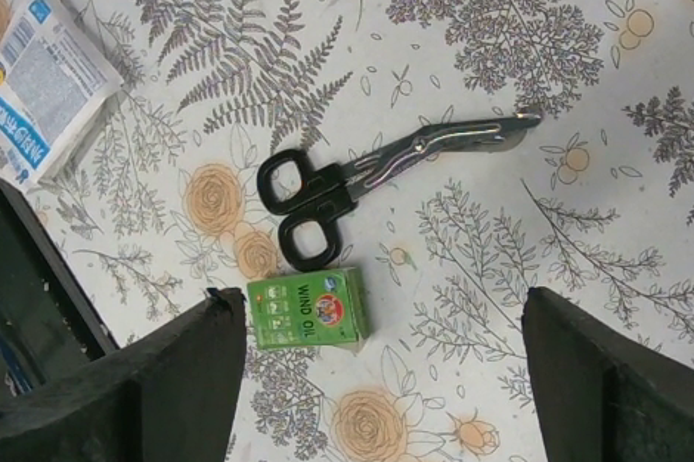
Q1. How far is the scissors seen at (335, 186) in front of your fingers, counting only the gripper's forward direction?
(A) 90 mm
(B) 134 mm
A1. B

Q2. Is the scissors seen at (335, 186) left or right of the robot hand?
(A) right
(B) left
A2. B

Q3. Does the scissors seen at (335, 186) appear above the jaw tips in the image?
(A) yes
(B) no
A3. A

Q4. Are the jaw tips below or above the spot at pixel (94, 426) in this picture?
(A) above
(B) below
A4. A

